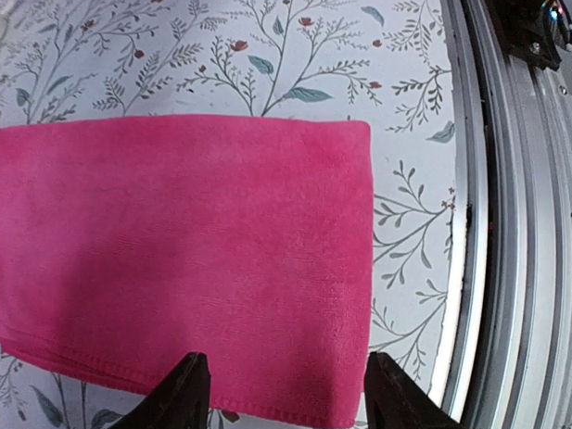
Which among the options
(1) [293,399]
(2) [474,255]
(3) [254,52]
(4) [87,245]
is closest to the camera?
(1) [293,399]

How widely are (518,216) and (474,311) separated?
0.223ft

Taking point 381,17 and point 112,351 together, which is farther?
point 381,17

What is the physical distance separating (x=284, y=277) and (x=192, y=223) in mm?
52

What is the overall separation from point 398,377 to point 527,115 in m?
0.231

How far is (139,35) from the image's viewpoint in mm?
211

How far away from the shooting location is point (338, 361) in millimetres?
128

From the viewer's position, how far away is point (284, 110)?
0.186 meters

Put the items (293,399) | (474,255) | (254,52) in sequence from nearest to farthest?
(293,399)
(474,255)
(254,52)

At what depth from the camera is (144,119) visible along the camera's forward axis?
6.62 inches

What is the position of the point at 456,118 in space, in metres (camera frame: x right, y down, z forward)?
(0.118, -0.066, 0.190)

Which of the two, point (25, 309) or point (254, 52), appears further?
point (254, 52)

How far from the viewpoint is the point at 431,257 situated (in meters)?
0.160

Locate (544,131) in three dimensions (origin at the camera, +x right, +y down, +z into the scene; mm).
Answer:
(205, -65, 186)

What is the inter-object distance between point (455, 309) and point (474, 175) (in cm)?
9.5

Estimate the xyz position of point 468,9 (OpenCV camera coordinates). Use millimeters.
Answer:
(185, -206, 236)

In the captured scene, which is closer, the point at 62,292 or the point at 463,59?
the point at 62,292

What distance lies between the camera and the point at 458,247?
16.5cm

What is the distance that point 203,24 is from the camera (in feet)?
0.697

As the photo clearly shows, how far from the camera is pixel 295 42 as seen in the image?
0.204 m

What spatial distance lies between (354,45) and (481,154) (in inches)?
4.83

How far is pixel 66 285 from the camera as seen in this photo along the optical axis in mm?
141

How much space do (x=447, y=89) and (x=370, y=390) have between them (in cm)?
20.1
